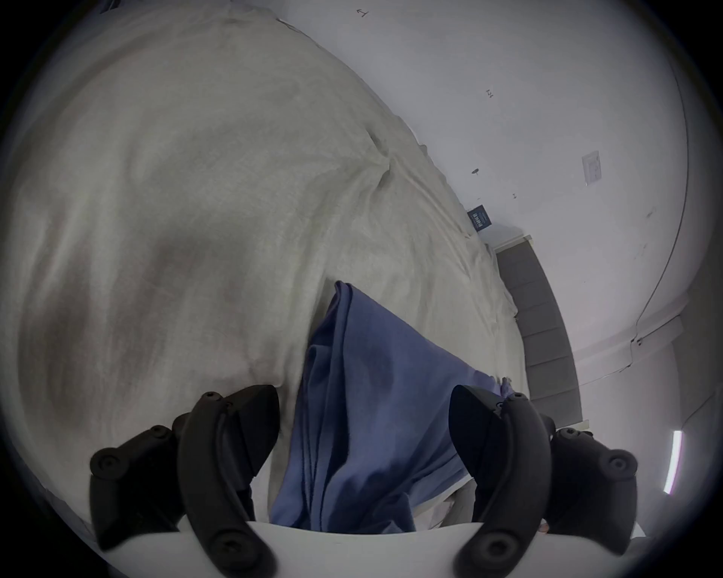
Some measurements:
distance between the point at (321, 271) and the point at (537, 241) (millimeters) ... 1712
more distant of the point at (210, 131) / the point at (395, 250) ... point at (395, 250)
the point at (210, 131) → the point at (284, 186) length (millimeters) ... 66
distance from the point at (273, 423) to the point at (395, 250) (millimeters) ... 186
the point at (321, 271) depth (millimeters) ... 132
